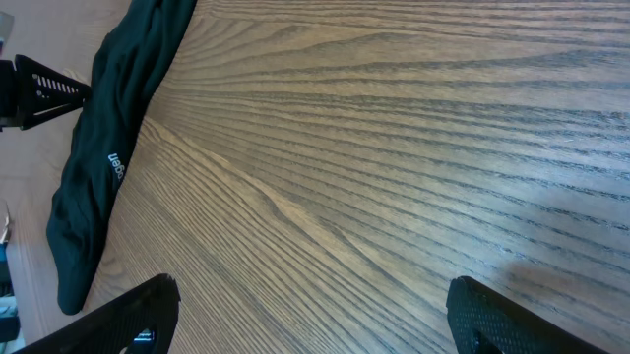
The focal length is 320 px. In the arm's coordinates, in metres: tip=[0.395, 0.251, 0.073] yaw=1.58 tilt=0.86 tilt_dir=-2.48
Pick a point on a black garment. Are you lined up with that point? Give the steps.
Black garment: at (139, 48)
Where the gripper would land if lowered vertically: (407, 273)
Offset right in the picture ≈ -0.302 m
Offset up in the picture ≈ 0.239 m
Picture right, in the arm's axes = (cos(yaw), sin(yaw)) = (cos(1.58), sin(1.58)) = (-0.009, 1.000)
Picture up, in the arm's axes = (-sin(yaw), cos(yaw)) = (-1.000, -0.009)
Move = offset right * picture right + offset up * picture up = -0.302 * (-0.009, 1.000) + 0.239 * (-1.000, -0.009) = (-0.236, -0.304) m
Target = tip + move = (0.395, 0.251) + (-0.236, -0.304) = (0.159, -0.053) m
Distance to move = sqrt((-0.236)^2 + (-0.304)^2) = 0.385 m
Lined up (within 0.02 m)? 0.385 >= 0.02, so no
